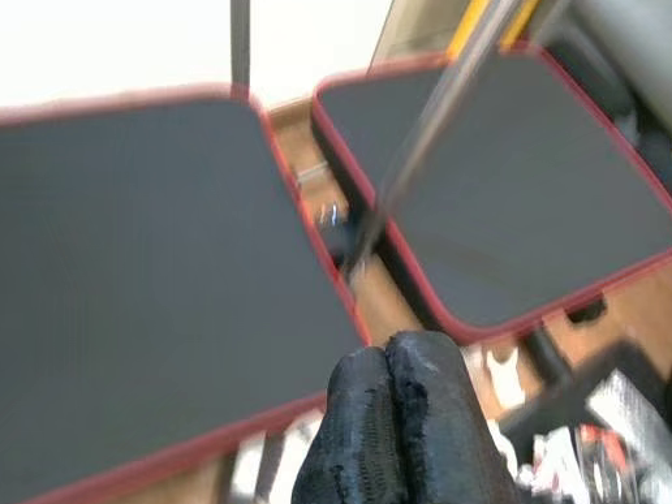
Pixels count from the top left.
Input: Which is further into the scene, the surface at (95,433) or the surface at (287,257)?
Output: the surface at (287,257)
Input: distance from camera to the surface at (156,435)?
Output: 13.3 in
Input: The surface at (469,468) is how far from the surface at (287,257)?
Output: 14.5 in
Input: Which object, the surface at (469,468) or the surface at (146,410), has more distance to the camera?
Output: the surface at (146,410)
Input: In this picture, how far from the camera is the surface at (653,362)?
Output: 39.5 in
